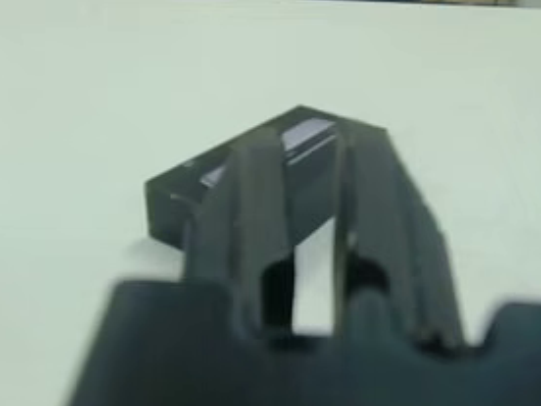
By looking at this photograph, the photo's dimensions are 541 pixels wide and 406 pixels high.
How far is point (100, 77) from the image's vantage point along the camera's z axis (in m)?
0.417

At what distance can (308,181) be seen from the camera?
252mm

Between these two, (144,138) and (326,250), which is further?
(144,138)

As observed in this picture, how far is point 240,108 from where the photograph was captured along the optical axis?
372mm

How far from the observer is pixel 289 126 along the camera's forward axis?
0.933ft

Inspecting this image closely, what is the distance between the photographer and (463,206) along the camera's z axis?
0.886 ft

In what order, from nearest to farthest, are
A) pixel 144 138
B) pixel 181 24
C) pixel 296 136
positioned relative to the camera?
pixel 296 136 → pixel 144 138 → pixel 181 24

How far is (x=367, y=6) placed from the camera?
623mm

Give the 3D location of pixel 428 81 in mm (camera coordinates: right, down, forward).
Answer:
(118, -91, 421)

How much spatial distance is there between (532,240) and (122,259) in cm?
17.4

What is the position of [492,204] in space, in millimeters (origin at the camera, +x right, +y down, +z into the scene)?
(108, 1, 272)

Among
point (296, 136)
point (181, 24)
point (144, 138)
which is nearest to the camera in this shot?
point (296, 136)

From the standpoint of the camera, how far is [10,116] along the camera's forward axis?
1.171 feet

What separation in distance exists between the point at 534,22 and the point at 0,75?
502mm

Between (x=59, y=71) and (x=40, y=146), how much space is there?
12.0 cm

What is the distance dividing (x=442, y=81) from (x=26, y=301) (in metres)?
0.322

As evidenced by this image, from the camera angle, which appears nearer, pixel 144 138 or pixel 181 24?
pixel 144 138

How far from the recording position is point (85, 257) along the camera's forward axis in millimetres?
238

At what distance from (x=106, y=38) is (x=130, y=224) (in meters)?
0.290

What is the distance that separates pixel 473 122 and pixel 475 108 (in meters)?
0.023

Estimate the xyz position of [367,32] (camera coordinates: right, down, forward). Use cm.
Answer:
(9.1, -16.1, 53.3)

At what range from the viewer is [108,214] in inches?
10.48
